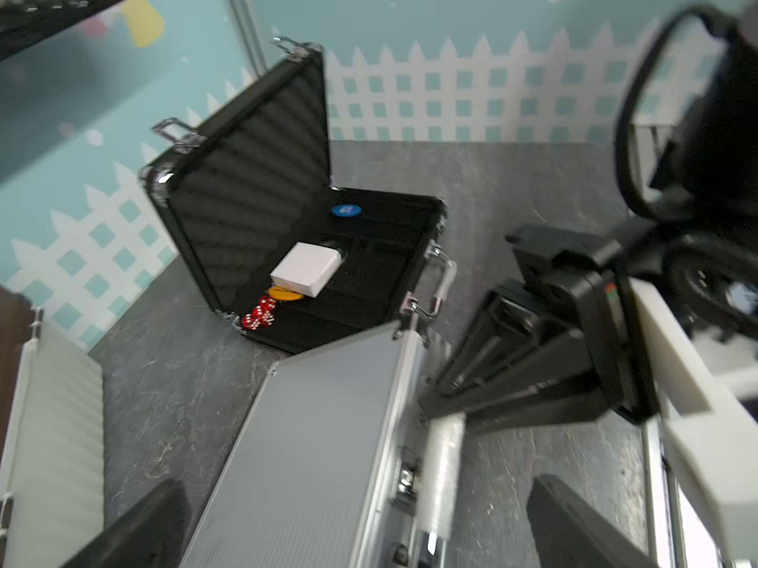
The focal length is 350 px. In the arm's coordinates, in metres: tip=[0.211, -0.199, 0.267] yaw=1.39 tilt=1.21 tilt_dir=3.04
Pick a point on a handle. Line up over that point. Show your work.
Handle: at (433, 254)
Where the gripper would land: (405, 559)
Error right in the picture ≈ 0.056 m
Error up in the picture ≈ 0.344 m
Picture right, in the arm's axes = (cos(yaw), sin(yaw)) = (cos(1.39), sin(1.39)) = (0.180, 0.984)
Picture up, in the arm's axes = (-sin(yaw), cos(yaw)) = (-0.984, 0.180)
Move = error right · picture right + error up · picture up = 0.056 · (0.180, 0.984) + 0.344 · (-0.984, 0.180) = (-0.328, 0.117) m
New position = tip + move = (0.211, -0.199) + (-0.328, 0.117) = (-0.117, -0.082) m
Distance to move = √((-0.328)² + 0.117²) = 0.348 m
Lined up to begin with (within 0.02 m)? 0.348 ≥ 0.02, so no
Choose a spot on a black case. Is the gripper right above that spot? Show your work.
Black case: at (242, 193)
Where the gripper would land: (405, 559)
Error right in the picture ≈ -0.159 m
Error up in the picture ≈ 0.341 m
Picture right, in the arm's axes = (cos(yaw), sin(yaw)) = (cos(1.39), sin(1.39)) = (0.180, 0.984)
Picture up, in the arm's axes = (-sin(yaw), cos(yaw)) = (-0.984, 0.180)
Move = error right · picture right + error up · picture up = -0.159 · (0.180, 0.984) + 0.341 · (-0.984, 0.180) = (-0.364, -0.095) m
New position = tip + move = (0.211, -0.199) + (-0.364, -0.095) = (-0.153, -0.294) m
Distance to move = √((-0.364)² + (-0.095)²) = 0.376 m
Lined up (within 0.02 m)? 0.376 ≥ 0.02, so no
